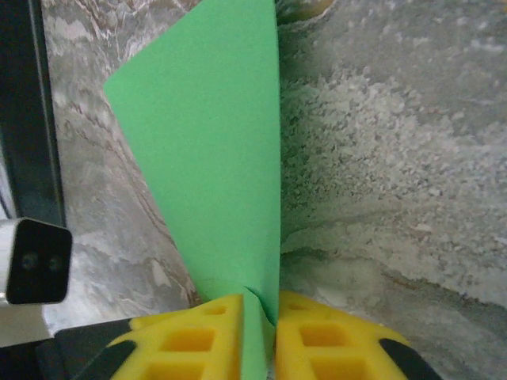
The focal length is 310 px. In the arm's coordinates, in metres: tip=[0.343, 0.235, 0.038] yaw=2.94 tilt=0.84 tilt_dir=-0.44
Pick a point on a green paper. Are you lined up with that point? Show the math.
Green paper: pixel (194, 100)
Going straight down, the gripper lands at: (301, 281)
Error right in the picture ≈ -0.042 m
Error up in the picture ≈ 0.061 m
Picture right, in the arm's axes = (cos(yaw), sin(yaw)) = (cos(2.94), sin(2.94)) = (-0.980, 0.200)
Picture up, in the arm's axes = (-sin(yaw), cos(yaw)) = (-0.200, -0.980)
Move = error right * picture right + error up * picture up = -0.042 * (-0.980, 0.200) + 0.061 * (-0.200, -0.980) = (0.029, -0.068) m
Target = tip + move = (0.343, 0.235) + (0.029, -0.068) = (0.372, 0.167) m
Length of the move = sqrt(0.029^2 + (-0.068)^2) = 0.074 m
Lined up (within 0.02 m)? 0.074 >= 0.02, so no
